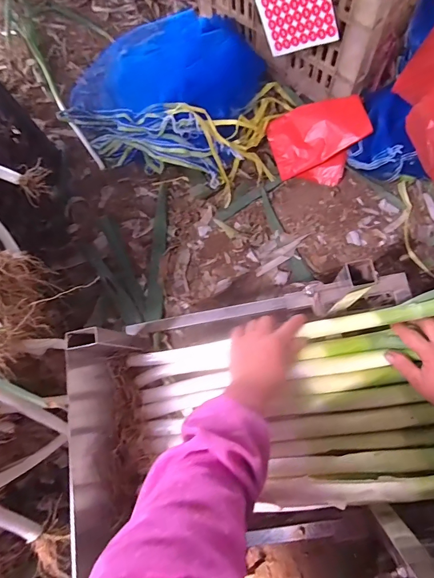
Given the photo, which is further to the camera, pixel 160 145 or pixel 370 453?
pixel 160 145

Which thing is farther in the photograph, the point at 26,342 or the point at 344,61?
the point at 344,61

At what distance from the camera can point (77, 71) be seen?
0.976 meters

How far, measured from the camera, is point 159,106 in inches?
31.33

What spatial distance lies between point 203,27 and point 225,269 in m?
0.588

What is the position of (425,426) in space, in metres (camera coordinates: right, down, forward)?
(0.284, 0.187, 0.481)

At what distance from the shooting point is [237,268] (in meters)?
0.806

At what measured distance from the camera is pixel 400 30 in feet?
2.495

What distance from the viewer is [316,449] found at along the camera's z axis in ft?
1.655

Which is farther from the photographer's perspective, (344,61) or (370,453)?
(344,61)

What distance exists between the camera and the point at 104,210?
34.13 inches

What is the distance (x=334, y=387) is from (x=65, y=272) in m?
0.623

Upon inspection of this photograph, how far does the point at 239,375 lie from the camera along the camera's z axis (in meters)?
0.481

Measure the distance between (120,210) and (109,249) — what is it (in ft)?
0.338

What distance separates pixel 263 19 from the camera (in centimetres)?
74.2

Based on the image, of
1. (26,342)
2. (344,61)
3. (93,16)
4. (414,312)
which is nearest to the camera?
(414,312)

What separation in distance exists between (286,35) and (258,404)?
2.452ft

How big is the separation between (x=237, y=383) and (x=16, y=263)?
365 millimetres

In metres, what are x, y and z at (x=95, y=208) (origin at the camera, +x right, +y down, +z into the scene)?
(-0.286, -0.192, 0.871)

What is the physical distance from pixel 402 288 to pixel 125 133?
2.318ft

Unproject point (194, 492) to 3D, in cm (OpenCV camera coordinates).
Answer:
(-1.9, 18.7, 34.5)

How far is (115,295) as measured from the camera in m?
0.808

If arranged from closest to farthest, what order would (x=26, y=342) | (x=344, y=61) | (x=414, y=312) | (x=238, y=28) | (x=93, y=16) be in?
(x=414, y=312) → (x=26, y=342) → (x=344, y=61) → (x=238, y=28) → (x=93, y=16)
